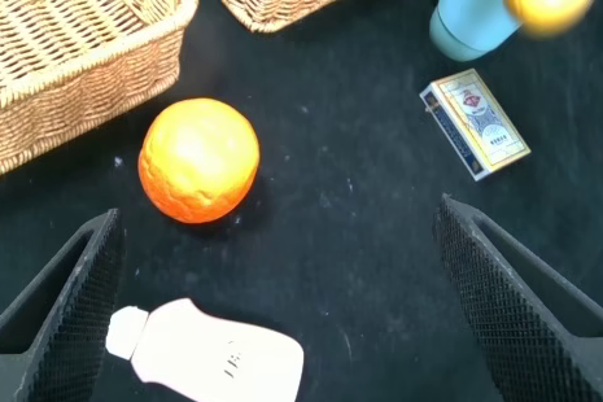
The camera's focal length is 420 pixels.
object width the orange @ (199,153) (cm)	6.5
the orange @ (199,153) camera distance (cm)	23.0
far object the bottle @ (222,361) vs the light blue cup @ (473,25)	light blue cup
